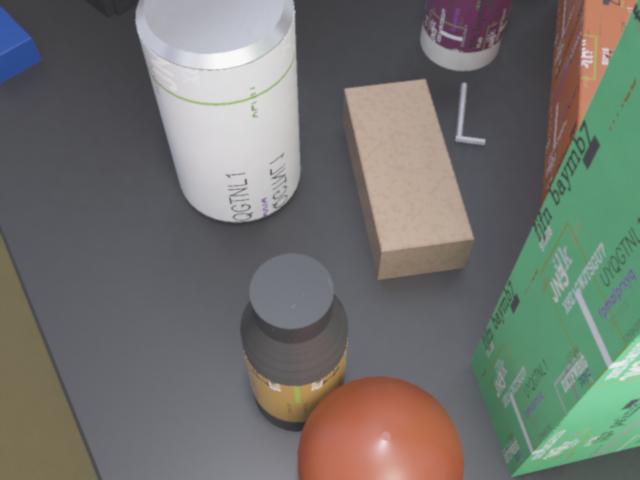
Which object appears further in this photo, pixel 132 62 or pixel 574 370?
pixel 132 62

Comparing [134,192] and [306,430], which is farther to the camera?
[134,192]

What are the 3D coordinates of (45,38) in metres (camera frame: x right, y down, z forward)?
(-0.171, -0.126, 0.470)

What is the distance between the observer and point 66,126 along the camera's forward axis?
43.4 cm

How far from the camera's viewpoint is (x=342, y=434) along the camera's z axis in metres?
0.279

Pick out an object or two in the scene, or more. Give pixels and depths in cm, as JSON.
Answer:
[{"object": "bottle", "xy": [293, 339], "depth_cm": 26.8}, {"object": "box", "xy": [405, 180], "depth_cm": 37.8}]

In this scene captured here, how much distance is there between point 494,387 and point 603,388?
95 mm

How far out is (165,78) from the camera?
1.025 feet

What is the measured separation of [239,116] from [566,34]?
213mm

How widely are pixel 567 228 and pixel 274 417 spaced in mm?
164

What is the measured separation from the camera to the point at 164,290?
38.0cm

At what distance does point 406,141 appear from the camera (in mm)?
390

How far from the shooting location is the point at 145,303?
1.234 feet

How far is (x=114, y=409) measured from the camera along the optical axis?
34.8cm

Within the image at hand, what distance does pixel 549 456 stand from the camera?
0.312 m

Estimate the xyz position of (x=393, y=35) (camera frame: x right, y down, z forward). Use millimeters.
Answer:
(46, -128, 471)

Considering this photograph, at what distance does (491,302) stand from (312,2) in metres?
0.233

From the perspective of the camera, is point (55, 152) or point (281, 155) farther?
point (55, 152)
